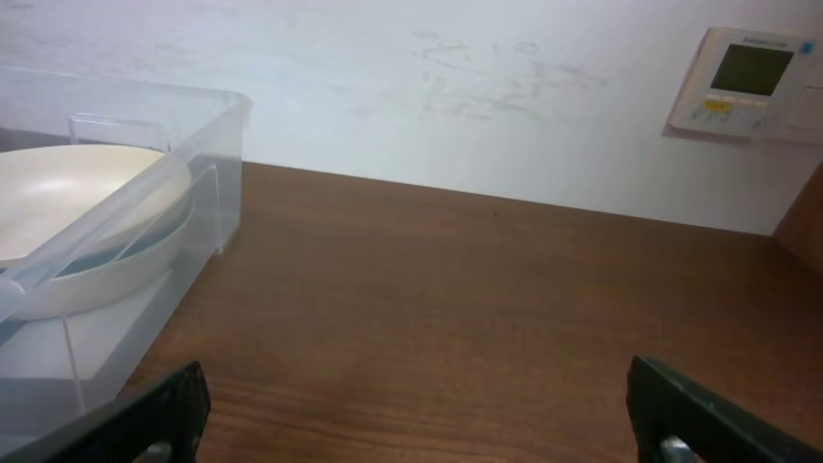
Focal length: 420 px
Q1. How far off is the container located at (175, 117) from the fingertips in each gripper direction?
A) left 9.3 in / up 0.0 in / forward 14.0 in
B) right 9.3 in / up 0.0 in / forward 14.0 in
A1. A

